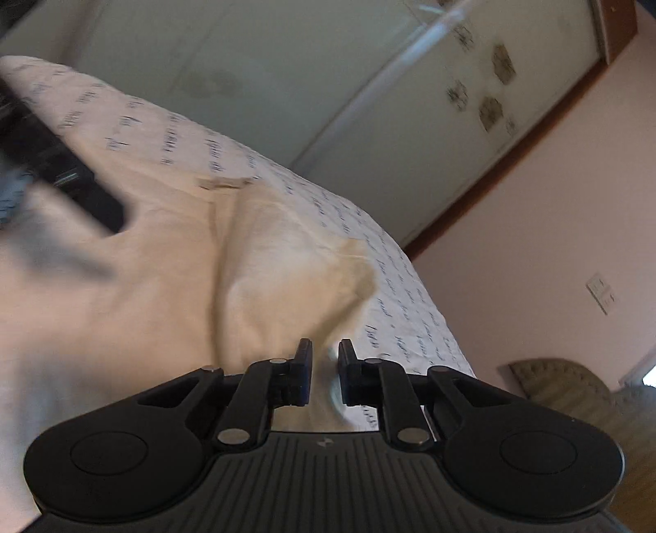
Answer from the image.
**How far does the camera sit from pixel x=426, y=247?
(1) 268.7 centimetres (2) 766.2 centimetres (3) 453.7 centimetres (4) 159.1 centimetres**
(4)

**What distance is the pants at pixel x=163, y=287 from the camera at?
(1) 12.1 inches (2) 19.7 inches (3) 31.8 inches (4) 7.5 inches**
(4)

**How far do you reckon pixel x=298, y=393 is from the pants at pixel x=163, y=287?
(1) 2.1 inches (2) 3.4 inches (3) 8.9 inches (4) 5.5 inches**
(4)

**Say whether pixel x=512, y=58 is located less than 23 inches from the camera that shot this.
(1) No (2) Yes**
(1)

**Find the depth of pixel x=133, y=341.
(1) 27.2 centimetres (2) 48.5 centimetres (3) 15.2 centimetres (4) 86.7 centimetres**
(3)

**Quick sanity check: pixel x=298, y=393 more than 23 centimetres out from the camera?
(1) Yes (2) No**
(2)

